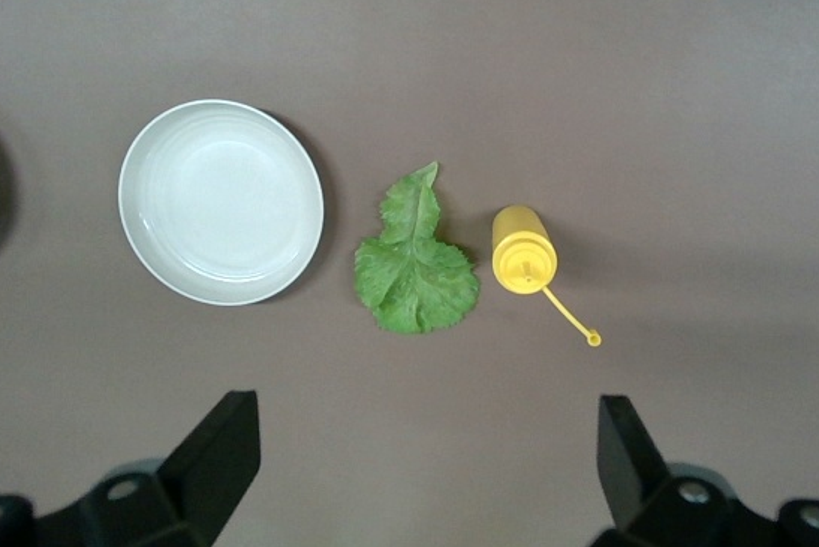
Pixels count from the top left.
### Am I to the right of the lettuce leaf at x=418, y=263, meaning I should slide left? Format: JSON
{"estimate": true}

